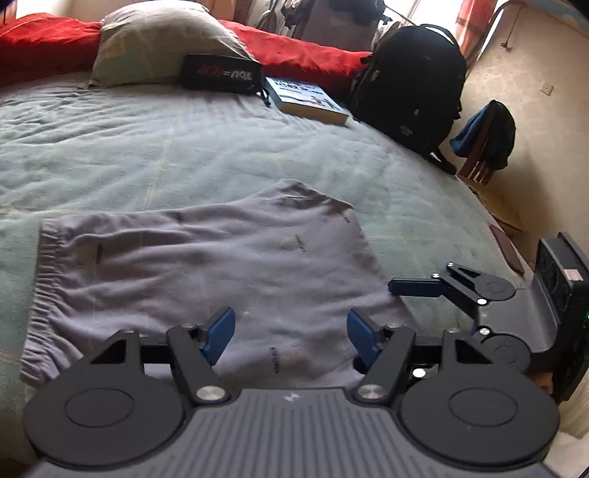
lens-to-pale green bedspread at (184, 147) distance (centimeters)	33.7
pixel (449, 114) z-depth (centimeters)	71.0
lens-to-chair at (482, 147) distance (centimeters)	111.7
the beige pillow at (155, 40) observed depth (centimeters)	46.0
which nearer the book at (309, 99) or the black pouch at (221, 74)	black pouch
